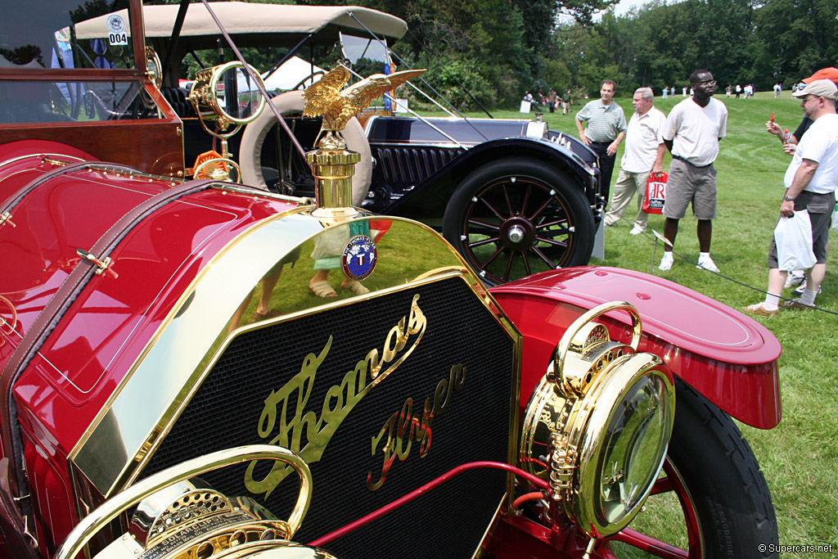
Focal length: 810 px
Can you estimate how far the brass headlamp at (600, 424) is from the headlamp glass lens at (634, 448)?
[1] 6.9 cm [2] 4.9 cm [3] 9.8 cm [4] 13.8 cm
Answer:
[4]
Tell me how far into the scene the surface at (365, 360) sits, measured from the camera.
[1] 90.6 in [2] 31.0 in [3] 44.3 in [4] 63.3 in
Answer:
[3]
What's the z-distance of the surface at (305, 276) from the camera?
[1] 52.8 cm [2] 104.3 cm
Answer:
[2]
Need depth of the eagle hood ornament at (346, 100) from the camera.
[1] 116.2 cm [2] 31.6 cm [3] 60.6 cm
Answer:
[1]
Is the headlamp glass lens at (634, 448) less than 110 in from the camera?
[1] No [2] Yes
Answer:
[2]
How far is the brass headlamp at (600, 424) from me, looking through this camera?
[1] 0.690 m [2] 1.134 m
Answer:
[2]
